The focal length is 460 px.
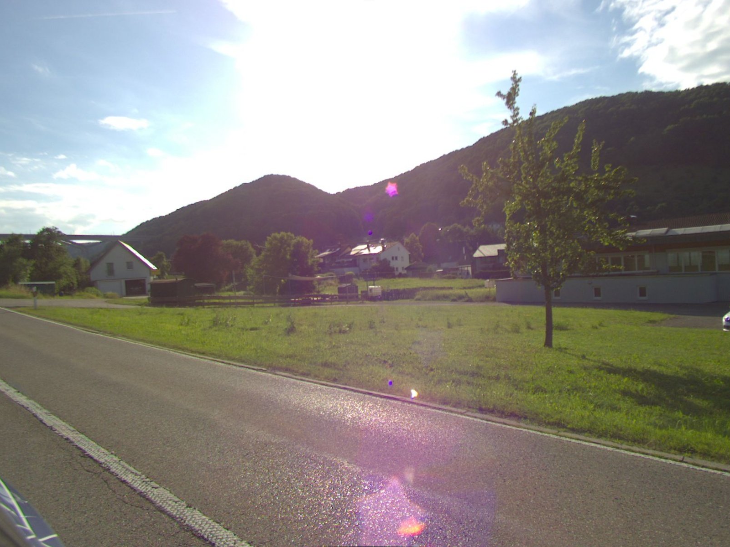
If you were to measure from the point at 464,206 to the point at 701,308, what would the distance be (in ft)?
82.2

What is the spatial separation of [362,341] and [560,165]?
6.90 meters

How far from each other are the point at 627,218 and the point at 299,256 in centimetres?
5389

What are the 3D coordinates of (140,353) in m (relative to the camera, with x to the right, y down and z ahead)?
(-4.50, 1.57, 9.21)

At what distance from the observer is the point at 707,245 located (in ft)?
101

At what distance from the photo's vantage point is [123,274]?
238 feet

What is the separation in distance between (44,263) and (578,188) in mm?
64946

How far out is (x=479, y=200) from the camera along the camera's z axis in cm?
1183

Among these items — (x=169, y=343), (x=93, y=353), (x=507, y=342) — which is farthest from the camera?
(x=507, y=342)

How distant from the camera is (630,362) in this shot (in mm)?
9578

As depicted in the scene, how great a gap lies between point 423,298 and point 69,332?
37495 millimetres

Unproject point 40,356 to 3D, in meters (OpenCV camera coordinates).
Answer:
(-6.28, 1.57, 8.94)

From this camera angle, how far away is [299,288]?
61.7 meters

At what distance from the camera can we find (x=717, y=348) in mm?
11735

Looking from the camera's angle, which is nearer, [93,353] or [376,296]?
[93,353]

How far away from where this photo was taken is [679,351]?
11.3m

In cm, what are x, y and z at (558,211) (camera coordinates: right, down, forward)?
(451, -141, 1054)

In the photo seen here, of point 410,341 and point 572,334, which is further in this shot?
point 572,334

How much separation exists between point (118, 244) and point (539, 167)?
245ft

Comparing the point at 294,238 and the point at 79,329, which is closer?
the point at 79,329

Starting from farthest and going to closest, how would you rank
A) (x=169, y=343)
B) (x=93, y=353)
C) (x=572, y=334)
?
(x=572, y=334) → (x=169, y=343) → (x=93, y=353)

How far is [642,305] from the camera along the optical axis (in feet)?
105

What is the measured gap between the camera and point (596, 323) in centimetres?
1965
